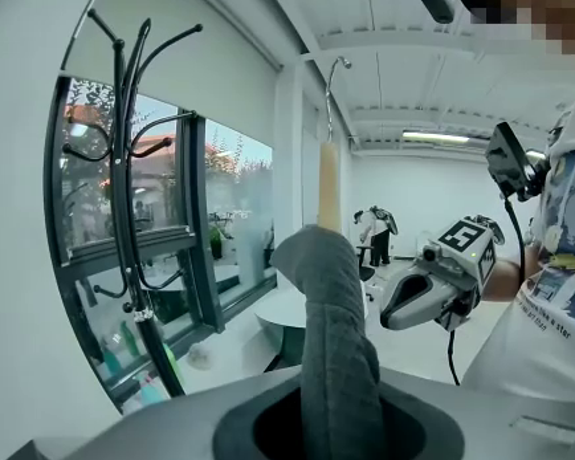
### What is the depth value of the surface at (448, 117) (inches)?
90.6 in

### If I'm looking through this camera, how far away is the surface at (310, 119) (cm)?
235.8 cm

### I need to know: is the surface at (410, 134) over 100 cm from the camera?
Yes

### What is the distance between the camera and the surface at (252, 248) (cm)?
178.3 cm

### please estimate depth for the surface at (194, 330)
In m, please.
1.217 m

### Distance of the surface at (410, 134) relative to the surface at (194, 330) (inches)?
147.3 in

